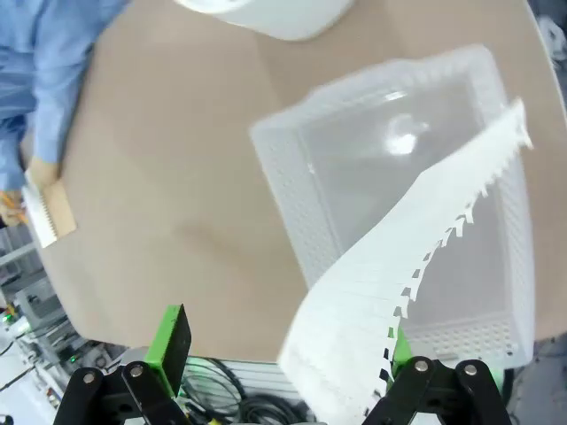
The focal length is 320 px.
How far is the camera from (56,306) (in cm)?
219.7

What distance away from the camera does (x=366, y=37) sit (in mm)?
273

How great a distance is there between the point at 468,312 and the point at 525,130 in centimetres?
20.9

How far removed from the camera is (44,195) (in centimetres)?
64.2

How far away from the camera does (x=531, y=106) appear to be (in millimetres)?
228

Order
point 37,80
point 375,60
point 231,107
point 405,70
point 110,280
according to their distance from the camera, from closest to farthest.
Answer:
point 405,70 → point 375,60 → point 231,107 → point 37,80 → point 110,280

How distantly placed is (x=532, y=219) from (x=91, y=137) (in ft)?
2.145

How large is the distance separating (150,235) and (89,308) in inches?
16.43

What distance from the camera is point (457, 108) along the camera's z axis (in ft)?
0.853

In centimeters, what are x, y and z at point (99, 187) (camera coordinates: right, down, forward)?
(-33.7, -6.1, 52.1)

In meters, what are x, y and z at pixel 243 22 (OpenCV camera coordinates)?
(-0.032, -0.156, 0.220)

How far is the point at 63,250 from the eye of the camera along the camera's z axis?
2.240ft

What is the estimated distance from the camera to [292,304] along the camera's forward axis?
1.374ft

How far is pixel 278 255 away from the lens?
40.2 cm

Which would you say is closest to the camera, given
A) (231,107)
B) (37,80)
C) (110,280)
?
(231,107)

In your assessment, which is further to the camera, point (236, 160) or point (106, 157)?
point (106, 157)

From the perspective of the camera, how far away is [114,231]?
1.774 ft

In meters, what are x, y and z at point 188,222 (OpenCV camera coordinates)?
(-0.138, 0.003, 0.450)

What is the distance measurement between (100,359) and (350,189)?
10.889 ft

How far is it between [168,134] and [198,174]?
0.242 feet

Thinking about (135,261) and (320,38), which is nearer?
(320,38)

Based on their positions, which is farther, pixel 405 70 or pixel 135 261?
pixel 135 261

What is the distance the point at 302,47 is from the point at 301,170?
0.432 ft
